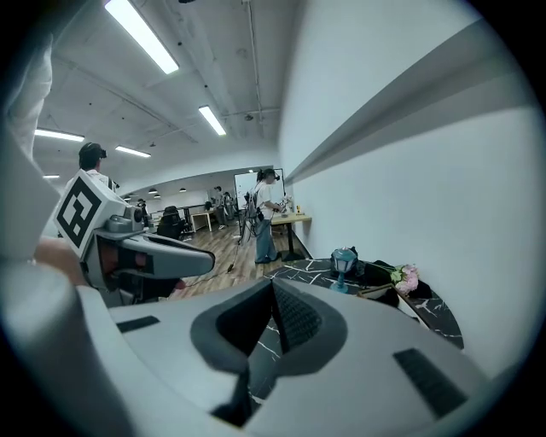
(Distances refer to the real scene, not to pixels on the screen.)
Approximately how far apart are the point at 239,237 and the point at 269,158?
8.859ft

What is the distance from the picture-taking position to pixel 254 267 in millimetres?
2022

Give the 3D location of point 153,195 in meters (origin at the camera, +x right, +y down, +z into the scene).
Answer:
(-5.049, -0.886, 4.276)

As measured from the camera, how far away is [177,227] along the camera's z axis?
1.710 metres

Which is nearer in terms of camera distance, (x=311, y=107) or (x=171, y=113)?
(x=311, y=107)

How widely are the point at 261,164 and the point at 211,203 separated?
7.895 feet

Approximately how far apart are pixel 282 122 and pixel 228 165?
2360 millimetres

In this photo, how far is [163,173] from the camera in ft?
12.249

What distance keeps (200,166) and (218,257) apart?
3.255 m

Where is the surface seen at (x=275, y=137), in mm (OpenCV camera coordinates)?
(142, -2660, 3928)

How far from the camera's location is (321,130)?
84.7cm

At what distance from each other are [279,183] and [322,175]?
1.802m

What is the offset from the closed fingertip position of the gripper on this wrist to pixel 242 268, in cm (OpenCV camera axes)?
(-47.3, 80.3, 190.1)

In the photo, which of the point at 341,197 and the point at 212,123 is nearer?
the point at 341,197

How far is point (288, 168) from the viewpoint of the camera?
2.446 m

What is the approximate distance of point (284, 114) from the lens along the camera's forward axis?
2.118 metres

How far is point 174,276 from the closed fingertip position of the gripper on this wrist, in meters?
0.094

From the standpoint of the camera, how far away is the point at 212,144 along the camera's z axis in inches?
150.19

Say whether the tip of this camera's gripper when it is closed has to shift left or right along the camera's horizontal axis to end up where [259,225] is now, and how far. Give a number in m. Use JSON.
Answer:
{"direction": "left", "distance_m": 0.181}

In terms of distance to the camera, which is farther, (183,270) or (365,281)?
(365,281)

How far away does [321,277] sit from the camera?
0.530 metres

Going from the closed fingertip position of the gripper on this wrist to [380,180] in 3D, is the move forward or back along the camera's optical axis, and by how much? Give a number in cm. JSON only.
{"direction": "forward", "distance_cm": 45.7}

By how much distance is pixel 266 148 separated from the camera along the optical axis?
3968 mm

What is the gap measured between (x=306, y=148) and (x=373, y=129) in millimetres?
791

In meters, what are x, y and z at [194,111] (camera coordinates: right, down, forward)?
(-1.740, -2.388, 2.157)

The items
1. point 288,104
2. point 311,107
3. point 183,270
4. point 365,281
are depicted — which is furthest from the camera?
point 288,104

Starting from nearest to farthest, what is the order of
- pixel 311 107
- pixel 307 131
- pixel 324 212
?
pixel 311 107
pixel 307 131
pixel 324 212
